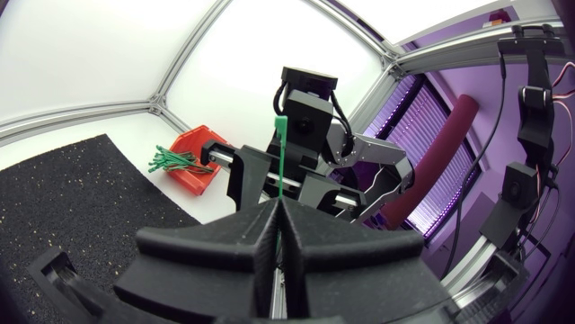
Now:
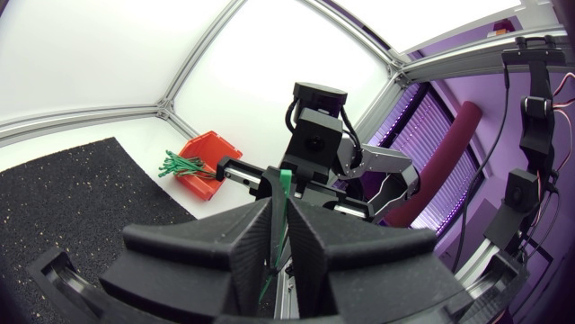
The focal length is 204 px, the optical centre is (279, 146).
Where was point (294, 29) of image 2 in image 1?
[285, 21]
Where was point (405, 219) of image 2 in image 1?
[400, 213]
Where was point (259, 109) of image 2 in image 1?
[251, 102]
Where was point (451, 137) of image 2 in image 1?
[447, 130]
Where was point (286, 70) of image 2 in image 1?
[276, 62]
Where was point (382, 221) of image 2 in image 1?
[377, 214]
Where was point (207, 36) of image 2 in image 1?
[199, 30]
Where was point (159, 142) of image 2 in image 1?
[151, 138]
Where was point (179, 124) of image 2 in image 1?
[171, 119]
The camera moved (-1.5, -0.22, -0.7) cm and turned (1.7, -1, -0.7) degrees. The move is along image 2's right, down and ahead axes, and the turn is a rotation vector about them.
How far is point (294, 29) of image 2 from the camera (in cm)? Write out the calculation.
Same point in image 1: (285, 21)
Lens distortion: too large to triangulate
Depth ≈ 71.8 cm
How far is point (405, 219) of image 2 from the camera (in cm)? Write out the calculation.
Same point in image 1: (400, 213)
Lens distortion: too large to triangulate
Depth ≈ 188.4 cm
